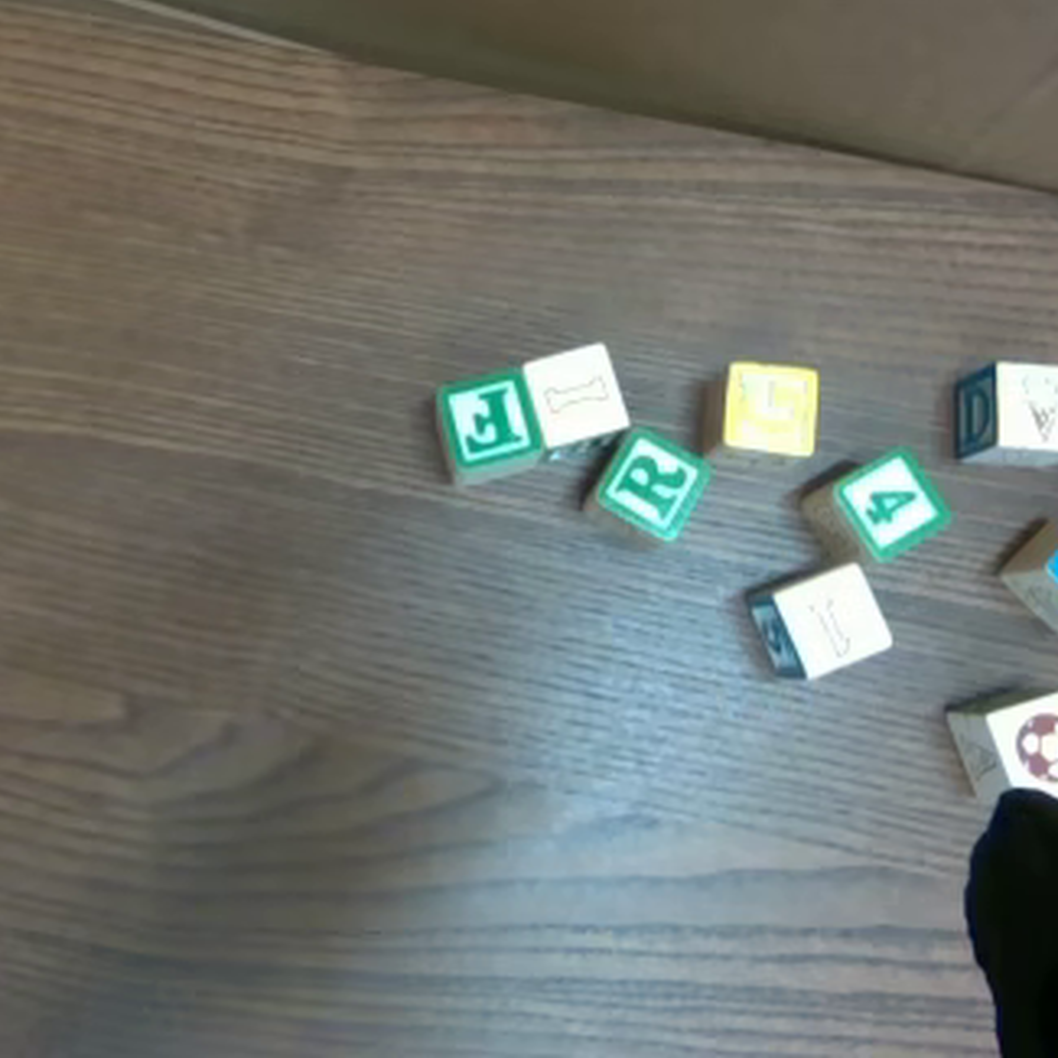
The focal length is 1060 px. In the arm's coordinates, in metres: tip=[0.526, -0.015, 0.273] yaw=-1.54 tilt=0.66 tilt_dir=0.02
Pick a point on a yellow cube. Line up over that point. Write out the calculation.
Yellow cube: pixel (763, 402)
Where the gripper would land: (394, 738)
Offset right in the image: about 0.124 m
Offset up in the image: about 0.112 m
Image right, in the arm's axes = (cos(yaw), sin(yaw)) = (cos(-1.54), sin(-1.54)) = (0.031, -1.000)
Image up, in the arm's axes = (-sin(yaw), cos(yaw)) = (1.000, 0.031)
Move = offset right * image right + offset up * image up = 0.124 * (0.031, -1.000) + 0.112 * (1.000, 0.031) = (0.116, -0.121) m
Goal = tip + move = (0.526, -0.015) + (0.116, -0.121) = (0.642, -0.136) m
Distance to move = sqrt(0.116^2 + (-0.121)^2) = 0.168 m
Already lined up (within 0.02 m)? 0.168 >= 0.02, so no
